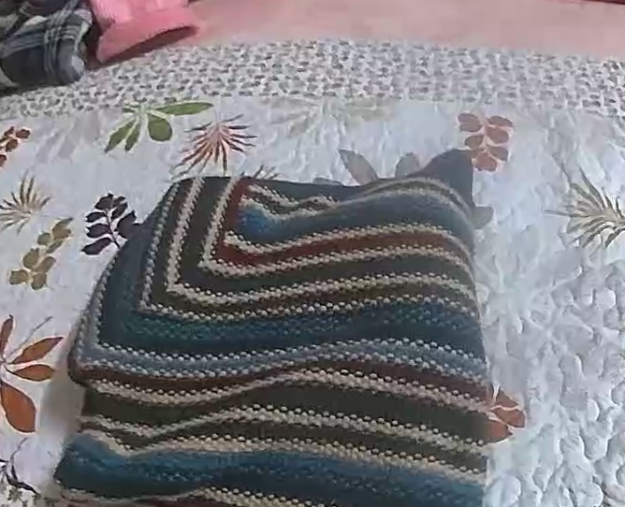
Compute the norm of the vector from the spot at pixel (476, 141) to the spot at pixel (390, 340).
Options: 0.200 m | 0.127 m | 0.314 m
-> 0.314 m
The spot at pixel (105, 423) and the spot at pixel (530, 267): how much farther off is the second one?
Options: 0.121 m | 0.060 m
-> 0.121 m
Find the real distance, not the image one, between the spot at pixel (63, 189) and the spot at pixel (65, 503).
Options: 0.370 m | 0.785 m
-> 0.370 m
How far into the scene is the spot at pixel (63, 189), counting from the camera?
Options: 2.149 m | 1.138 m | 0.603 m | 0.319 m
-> 0.603 m
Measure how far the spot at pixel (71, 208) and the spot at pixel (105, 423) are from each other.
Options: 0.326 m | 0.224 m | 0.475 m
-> 0.326 m
